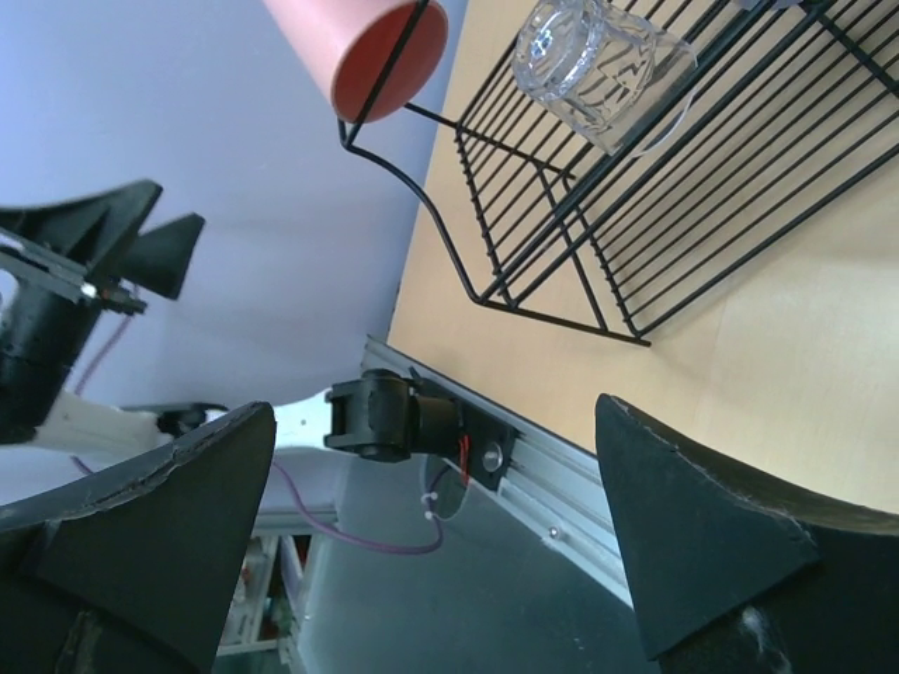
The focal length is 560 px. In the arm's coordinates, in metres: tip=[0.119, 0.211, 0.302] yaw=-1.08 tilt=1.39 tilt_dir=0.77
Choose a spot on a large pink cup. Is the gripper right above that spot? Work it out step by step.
Large pink cup: at (344, 38)
Going straight down, the gripper lands at: (884, 478)
Offset right in the picture ≈ -0.084 m
Offset up in the picture ≈ 0.220 m
Picture right, in the arm's axes = (cos(yaw), sin(yaw)) = (cos(-1.08), sin(-1.08)) = (0.471, -0.882)
Picture up, in the arm's axes = (-sin(yaw), cos(yaw)) = (0.882, 0.471)
Move = offset right × picture right + offset up × picture up = -0.084 × (0.471, -0.882) + 0.220 × (0.882, 0.471) = (0.154, 0.178) m
Goal = tip + move = (0.119, 0.211) + (0.154, 0.178) = (0.273, 0.389) m
Length of the move = √(0.154² + 0.178²) = 0.235 m
Lined up (within 0.02 m)? 0.235 ≥ 0.02, so no
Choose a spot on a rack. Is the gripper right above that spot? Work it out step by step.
Rack: at (791, 122)
Going straight down, the gripper lands at: (884, 478)
Offset right in the picture ≈ 0.011 m, after correcting for the viewing angle (in raw pixels, the point is left of the landing spot)
Offset up in the picture ≈ 0.225 m
Picture right, in the arm's axes = (cos(yaw), sin(yaw)) = (cos(-1.08), sin(-1.08)) = (0.471, -0.882)
Picture up, in the arm's axes = (-sin(yaw), cos(yaw)) = (0.882, 0.471)
Move = offset right × picture right + offset up × picture up = 0.011 × (0.471, -0.882) + 0.225 × (0.882, 0.471) = (0.204, 0.096) m
Goal = tip + move = (0.119, 0.211) + (0.204, 0.096) = (0.323, 0.307) m
Length of the move = √(0.204² + 0.096²) = 0.225 m
Lined up (within 0.02 m)? 0.225 ≥ 0.02, so no
